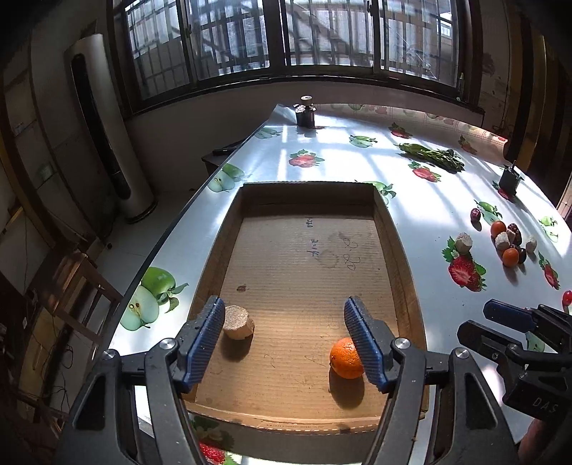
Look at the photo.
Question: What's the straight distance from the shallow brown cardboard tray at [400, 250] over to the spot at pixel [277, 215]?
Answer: ~0.17 metres

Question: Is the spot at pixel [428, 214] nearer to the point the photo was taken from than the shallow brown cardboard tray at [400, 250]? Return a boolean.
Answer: False

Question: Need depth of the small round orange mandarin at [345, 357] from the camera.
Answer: 0.14 metres.

